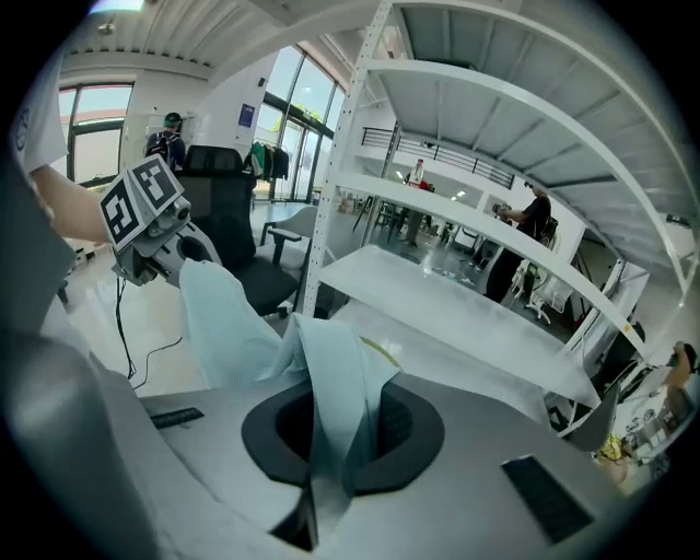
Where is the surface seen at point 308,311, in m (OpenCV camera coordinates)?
(-0.193, 0.155, 0.761)

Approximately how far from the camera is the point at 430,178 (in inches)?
201.88

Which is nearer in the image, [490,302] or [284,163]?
[490,302]

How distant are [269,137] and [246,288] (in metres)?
4.351

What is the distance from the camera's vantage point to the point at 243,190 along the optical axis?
86.5 centimetres

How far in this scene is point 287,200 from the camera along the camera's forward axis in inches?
174.29

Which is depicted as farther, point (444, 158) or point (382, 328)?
point (444, 158)

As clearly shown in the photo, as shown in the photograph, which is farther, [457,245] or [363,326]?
[457,245]

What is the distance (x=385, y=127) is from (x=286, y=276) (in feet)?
21.222

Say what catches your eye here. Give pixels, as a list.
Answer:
- cloth [224,323]

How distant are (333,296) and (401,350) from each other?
728 mm

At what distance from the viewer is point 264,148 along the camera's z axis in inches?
103.63

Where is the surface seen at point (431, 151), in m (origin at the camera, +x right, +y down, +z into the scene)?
(2.732, -4.253, 4.385)

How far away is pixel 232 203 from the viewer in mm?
827

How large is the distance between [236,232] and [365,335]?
1.055 metres

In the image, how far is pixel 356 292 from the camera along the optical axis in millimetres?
613

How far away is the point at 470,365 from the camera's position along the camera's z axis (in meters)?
0.973

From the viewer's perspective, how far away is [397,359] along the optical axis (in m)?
0.936
